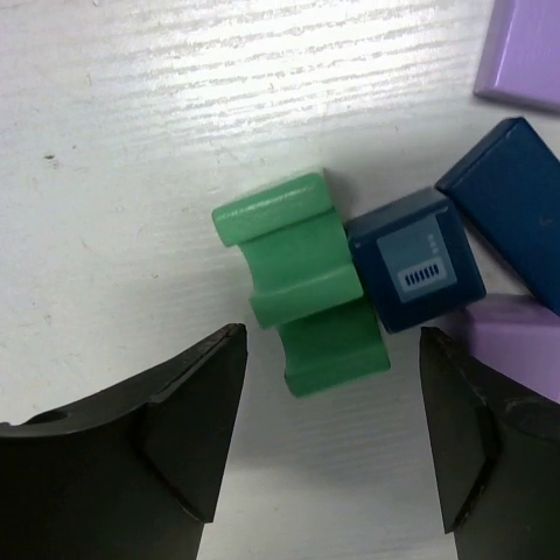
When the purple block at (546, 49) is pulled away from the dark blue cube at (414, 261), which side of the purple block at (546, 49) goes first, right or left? right
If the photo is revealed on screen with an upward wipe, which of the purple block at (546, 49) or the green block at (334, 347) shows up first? the green block
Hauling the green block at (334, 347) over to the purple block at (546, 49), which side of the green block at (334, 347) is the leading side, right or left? right
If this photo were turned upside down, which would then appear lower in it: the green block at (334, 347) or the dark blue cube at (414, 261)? the dark blue cube
